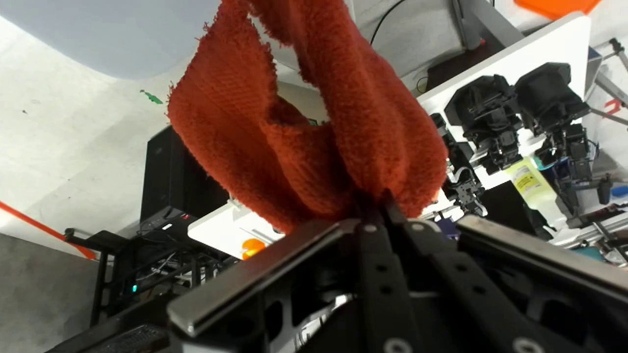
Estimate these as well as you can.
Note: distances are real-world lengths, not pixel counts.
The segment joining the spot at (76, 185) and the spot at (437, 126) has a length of 171cm.
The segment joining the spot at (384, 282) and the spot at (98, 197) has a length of 209cm.
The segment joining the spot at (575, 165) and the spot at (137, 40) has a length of 102cm.
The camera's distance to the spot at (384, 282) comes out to 9cm.
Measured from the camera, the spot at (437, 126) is 87cm away.
